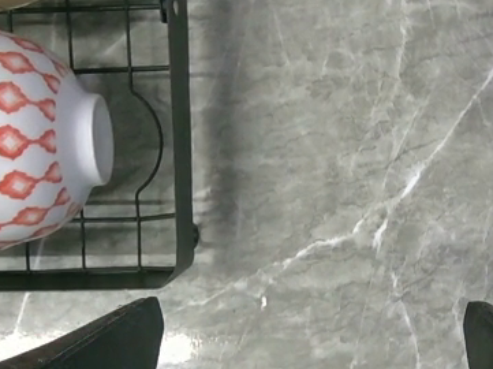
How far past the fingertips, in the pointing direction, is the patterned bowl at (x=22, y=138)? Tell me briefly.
Around 11.3 centimeters forward.

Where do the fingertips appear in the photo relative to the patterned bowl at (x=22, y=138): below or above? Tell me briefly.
The fingertips appear below the patterned bowl at (x=22, y=138) in the photo.

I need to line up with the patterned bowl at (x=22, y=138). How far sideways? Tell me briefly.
Should be 13.7 centimeters to the left.

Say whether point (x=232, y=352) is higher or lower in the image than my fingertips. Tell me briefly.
Point (x=232, y=352) is lower in the image.

